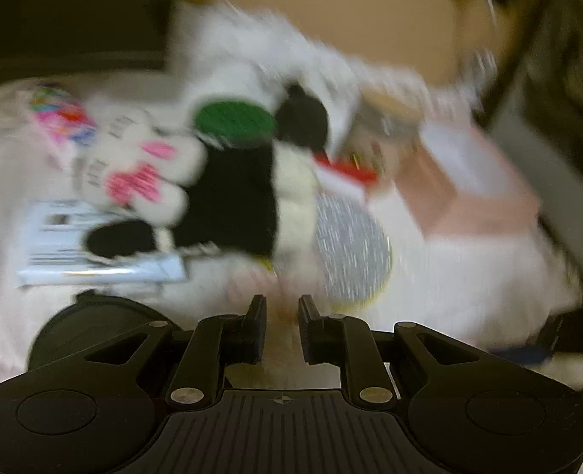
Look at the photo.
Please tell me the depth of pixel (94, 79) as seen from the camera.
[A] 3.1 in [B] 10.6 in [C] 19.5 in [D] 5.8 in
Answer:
B
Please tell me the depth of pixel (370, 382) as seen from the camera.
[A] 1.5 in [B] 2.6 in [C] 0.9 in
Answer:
B
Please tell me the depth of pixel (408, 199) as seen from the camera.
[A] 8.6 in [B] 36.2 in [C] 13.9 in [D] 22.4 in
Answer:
C
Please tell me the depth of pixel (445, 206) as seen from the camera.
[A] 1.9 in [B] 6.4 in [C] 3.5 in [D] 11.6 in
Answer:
D
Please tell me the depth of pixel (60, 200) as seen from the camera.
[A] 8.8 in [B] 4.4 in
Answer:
A
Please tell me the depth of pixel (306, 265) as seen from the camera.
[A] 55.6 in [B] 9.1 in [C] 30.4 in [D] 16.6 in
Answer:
B
